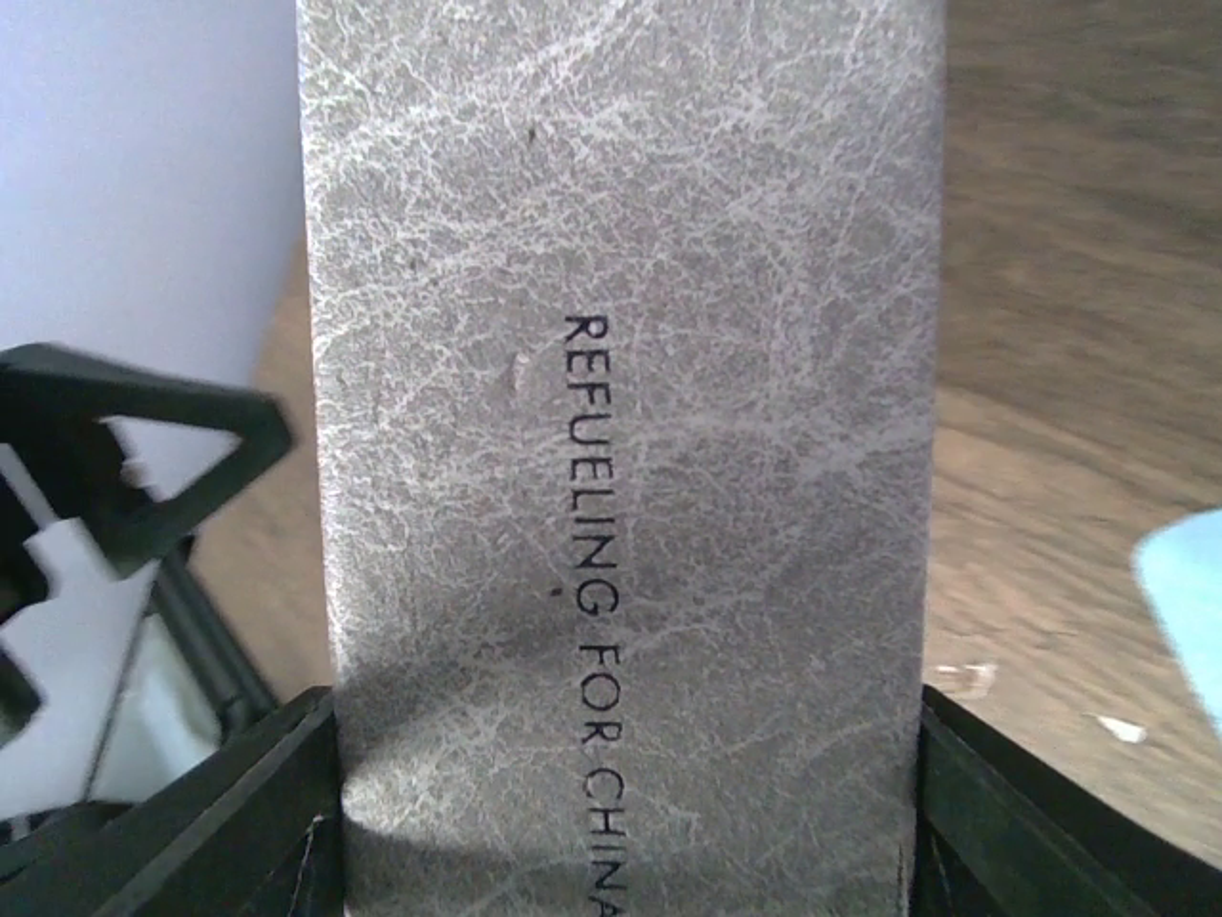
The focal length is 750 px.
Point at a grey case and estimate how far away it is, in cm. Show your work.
Position in the image: (625, 237)
Endpoints: (321, 458), (930, 458)
Span in the image = 930 − 321 = 609 px
Actual span ≈ 6.3 cm
Distance from the camera = focal length × actual span ÷ span in the image = 750 × 6.3 ÷ 609 = 7.8 cm
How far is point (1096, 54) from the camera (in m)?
0.222
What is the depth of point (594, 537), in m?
0.078
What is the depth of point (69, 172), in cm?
46.7
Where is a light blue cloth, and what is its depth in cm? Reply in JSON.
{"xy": [1177, 562], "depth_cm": 19.9}
